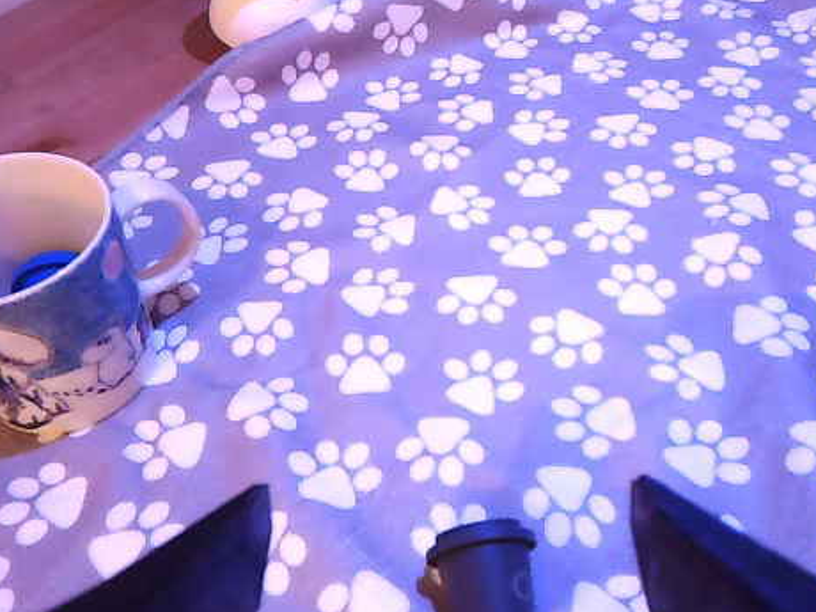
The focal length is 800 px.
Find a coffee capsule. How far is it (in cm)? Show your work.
Pixel: (488, 591)
Edge pixels: (446, 603), (532, 588)
Size in pixels = sqrt((532 - 446)**2 + (603 - 588)**2) = 87 px
Real size ~ 2.7 cm
Depth = focal length * real size / size in pixels = 800 * 2.7 / 87 = 24.8 cm
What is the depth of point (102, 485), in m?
0.300
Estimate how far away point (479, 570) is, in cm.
24.5
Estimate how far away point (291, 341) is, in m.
0.342
